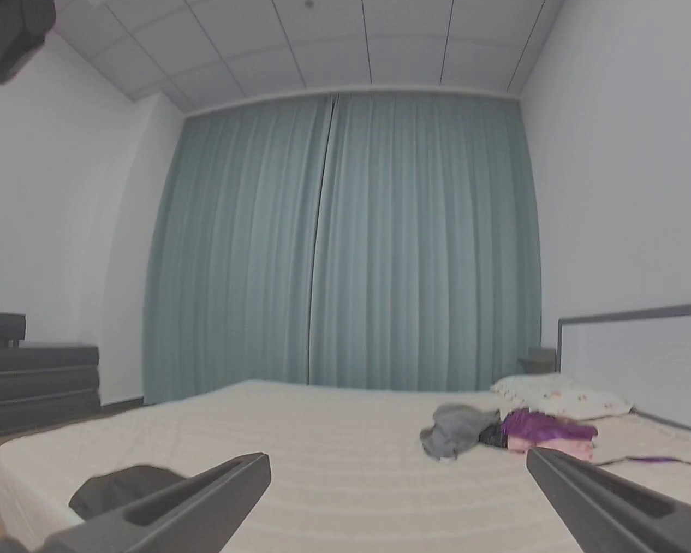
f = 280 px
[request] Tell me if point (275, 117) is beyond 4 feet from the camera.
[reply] Yes.
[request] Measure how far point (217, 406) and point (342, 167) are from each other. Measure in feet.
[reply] Roughly 6 feet.
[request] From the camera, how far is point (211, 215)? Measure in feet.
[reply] Roughly 8 feet.
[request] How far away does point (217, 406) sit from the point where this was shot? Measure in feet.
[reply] Roughly 4 feet.
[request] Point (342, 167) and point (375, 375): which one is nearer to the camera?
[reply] Point (375, 375).
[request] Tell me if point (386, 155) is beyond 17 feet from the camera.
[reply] No.
